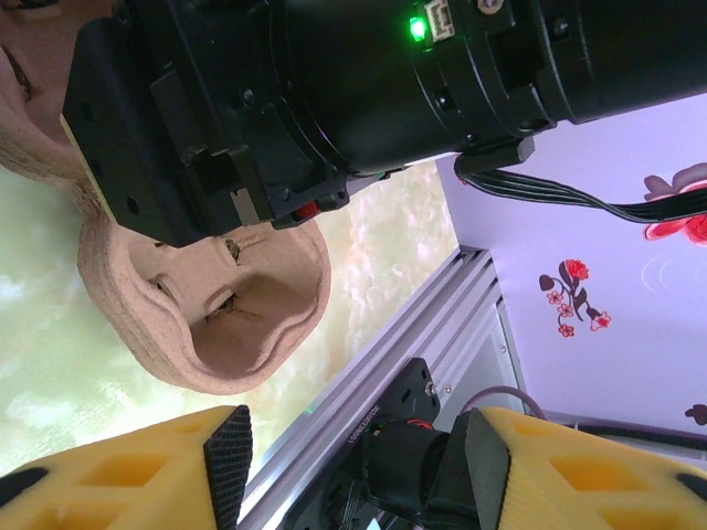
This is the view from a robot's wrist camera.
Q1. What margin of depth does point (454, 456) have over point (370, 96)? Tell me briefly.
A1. By about 20.2 cm.

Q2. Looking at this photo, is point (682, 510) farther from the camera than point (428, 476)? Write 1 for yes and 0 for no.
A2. 0

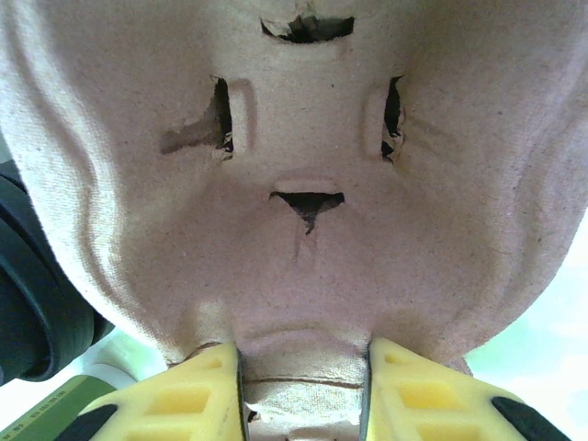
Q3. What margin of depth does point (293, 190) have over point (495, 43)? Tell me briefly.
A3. By about 4.5 cm.

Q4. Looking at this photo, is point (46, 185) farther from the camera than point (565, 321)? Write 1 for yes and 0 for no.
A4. 0

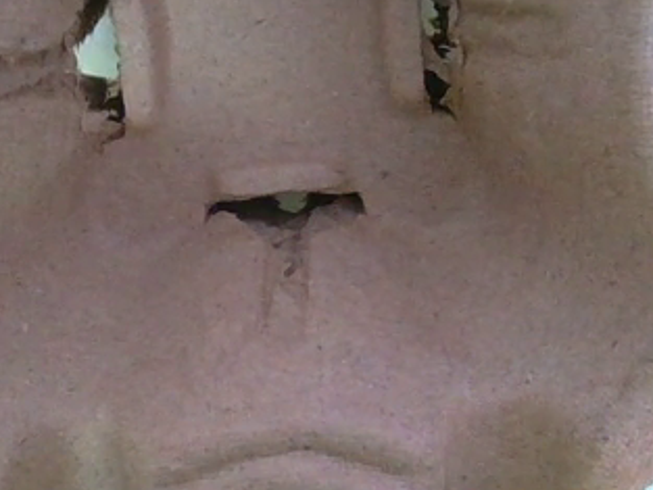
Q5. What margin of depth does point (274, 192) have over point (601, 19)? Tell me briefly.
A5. By about 3.4 cm.

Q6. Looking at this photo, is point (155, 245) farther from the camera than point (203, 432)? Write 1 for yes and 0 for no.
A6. 1

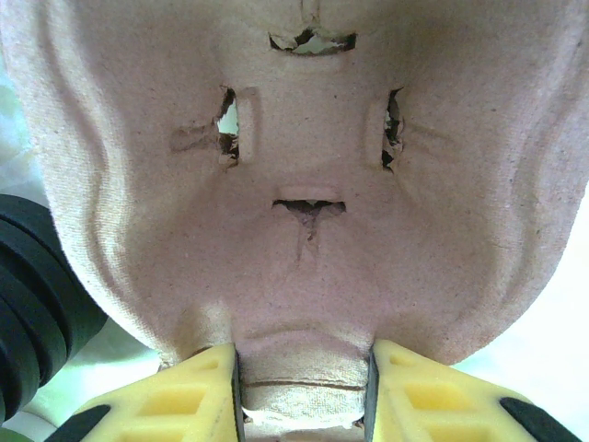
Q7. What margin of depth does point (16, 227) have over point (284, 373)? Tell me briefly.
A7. By about 6.5 cm.

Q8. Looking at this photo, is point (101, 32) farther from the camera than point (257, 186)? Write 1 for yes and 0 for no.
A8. 0

